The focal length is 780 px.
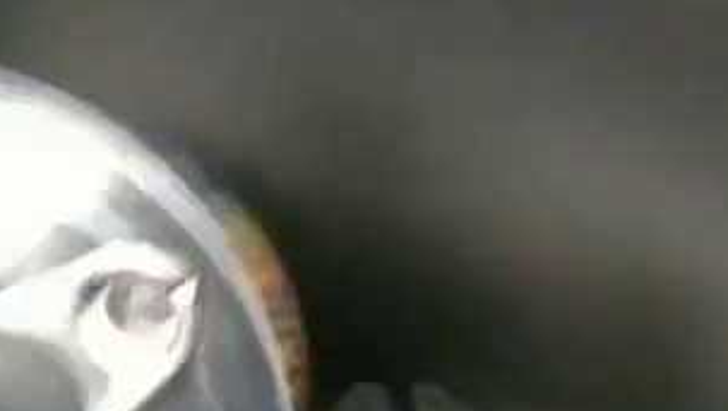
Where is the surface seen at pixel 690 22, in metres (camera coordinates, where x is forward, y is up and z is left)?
(0.114, 0.025, -0.046)

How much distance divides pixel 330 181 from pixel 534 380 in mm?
42

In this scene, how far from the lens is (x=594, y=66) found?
0.11 meters

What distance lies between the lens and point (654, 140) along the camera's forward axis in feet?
0.38

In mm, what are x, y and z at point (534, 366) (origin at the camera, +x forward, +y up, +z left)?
(114, -24, -25)

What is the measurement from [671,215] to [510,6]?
38 mm

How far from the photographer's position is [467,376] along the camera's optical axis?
11.4 centimetres

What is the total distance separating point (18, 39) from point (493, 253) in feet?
0.24

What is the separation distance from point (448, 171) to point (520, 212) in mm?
12

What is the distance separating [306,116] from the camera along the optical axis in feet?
0.37

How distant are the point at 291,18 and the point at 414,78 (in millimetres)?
19

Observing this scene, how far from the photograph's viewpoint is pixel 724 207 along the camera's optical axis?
115mm

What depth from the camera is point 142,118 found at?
112 millimetres

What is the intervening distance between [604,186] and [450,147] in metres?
0.02

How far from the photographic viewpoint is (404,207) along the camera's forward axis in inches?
4.47

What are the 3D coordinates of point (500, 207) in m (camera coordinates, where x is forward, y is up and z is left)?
(0.114, -0.001, -0.020)

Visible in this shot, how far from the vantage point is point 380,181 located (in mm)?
113

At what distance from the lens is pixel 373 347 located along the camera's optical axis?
0.11 metres
